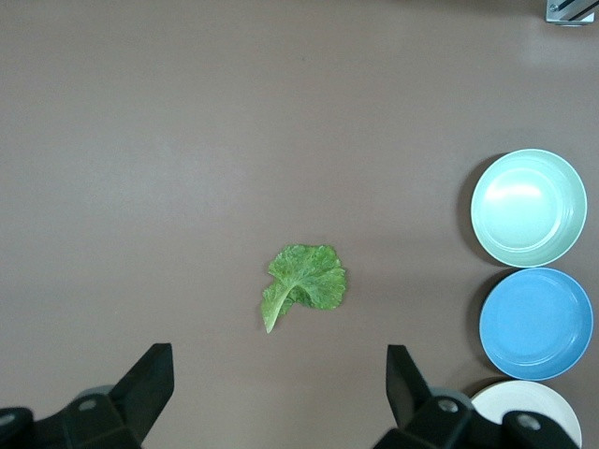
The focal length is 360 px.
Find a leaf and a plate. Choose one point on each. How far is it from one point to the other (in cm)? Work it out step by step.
Leaf: pixel (309, 273), depth ≈ 61.1 cm
Plate: pixel (529, 196), depth ≈ 61.6 cm
Offset across the image ≈ 39.9 cm
Depth offset = 61.6 − 61.1 = 0.5 cm
Straight-line distance = √(offset across the image² + depth offset²) = √(39.9² + 0.5²) = 39.9 cm
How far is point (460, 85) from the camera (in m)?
0.611
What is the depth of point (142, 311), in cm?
62.0
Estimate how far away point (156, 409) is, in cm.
13.5
